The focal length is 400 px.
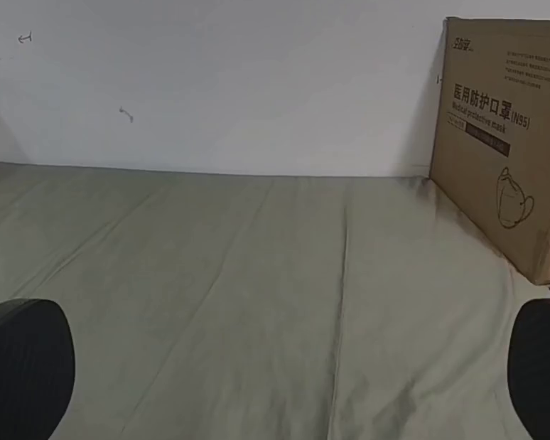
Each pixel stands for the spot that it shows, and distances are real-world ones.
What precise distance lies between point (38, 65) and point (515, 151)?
1.28 meters

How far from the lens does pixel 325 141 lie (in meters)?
1.15

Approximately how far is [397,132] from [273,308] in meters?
0.74

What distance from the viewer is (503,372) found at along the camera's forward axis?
49.4 centimetres

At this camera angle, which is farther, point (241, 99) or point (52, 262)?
point (241, 99)

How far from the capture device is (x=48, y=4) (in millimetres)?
925

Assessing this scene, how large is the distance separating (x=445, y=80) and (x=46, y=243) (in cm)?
110.4

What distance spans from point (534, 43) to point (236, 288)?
28.74 inches

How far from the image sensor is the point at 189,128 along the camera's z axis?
1110 mm

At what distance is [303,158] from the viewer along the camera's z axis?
1166 mm

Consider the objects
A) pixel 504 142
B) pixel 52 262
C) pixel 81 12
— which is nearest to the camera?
pixel 52 262

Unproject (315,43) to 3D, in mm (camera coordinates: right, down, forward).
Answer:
(112, -478, 1018)

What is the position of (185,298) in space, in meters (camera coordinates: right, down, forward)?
(-0.144, 0.131, 0.646)

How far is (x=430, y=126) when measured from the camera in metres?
1.14

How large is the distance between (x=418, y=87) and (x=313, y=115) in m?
0.33

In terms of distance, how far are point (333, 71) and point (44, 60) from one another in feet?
2.81

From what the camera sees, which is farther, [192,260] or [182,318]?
[192,260]

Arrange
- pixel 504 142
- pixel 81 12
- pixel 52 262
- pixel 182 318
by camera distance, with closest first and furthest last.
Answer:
pixel 182 318, pixel 52 262, pixel 504 142, pixel 81 12

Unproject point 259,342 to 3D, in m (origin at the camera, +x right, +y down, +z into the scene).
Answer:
(-0.022, 0.176, 0.570)

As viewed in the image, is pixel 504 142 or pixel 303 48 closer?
pixel 504 142

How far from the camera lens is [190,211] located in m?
0.92

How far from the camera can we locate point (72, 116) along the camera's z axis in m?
1.08

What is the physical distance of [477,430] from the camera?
1.367ft
